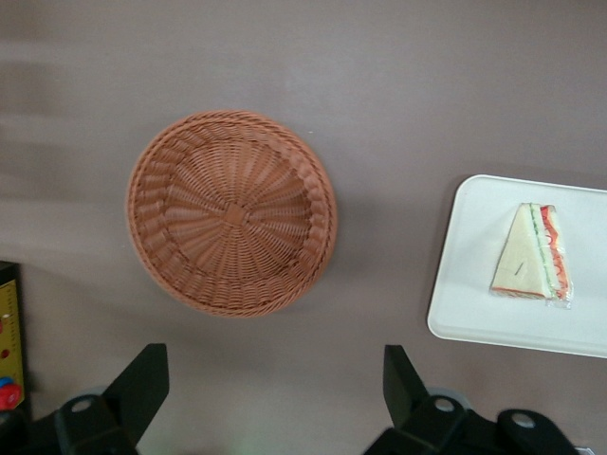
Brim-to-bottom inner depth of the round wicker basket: 4.6 cm
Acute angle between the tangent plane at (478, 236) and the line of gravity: 90 deg
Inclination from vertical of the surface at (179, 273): 34 deg
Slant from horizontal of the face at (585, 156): 0 deg
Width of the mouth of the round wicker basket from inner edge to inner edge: 27.3 cm
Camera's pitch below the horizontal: 76 deg
